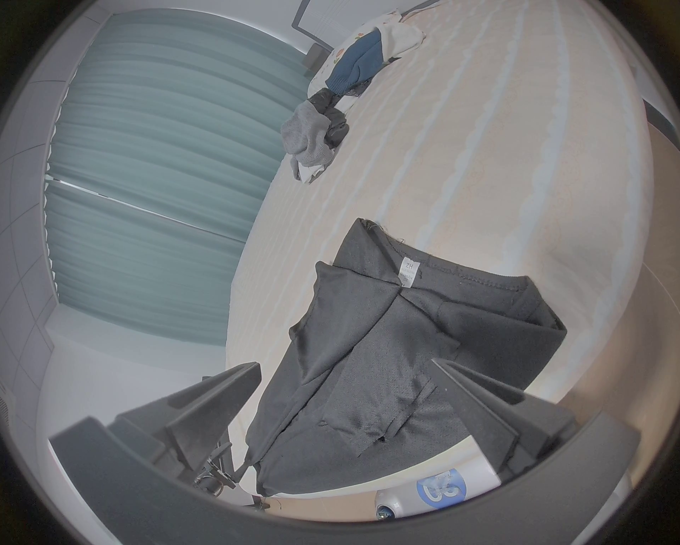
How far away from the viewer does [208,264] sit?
1.558 m

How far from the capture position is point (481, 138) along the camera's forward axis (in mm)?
125

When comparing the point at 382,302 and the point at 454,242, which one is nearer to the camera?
the point at 454,242

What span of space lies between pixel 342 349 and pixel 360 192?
0.217 metres

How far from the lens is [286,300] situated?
37.6cm

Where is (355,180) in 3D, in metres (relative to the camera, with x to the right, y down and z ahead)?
(0.025, -0.150, 0.282)

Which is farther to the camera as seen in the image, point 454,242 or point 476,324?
point 454,242

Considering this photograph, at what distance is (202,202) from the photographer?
4.136 ft

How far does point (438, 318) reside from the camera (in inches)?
4.88

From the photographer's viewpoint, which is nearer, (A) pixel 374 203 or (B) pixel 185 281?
(A) pixel 374 203

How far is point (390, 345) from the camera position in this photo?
0.481ft

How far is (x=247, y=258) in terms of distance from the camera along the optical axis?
1.012m

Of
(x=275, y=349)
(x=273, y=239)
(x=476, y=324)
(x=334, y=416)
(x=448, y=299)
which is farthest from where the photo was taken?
(x=273, y=239)

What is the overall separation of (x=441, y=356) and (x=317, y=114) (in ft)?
1.713

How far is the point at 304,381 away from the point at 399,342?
153 mm

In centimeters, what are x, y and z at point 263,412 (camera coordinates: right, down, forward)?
(-15.6, 28.5, 30.4)

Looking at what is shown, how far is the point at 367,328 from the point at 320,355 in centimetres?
8.0

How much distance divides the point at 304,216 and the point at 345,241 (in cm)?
21.7

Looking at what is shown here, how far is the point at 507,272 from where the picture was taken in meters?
0.099

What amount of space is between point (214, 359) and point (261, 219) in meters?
2.101

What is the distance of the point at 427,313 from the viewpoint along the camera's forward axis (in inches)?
5.27

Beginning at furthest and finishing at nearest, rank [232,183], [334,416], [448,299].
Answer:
[232,183] > [334,416] > [448,299]

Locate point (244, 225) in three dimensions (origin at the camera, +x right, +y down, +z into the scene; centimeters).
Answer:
(-86.6, -42.9, 152.6)
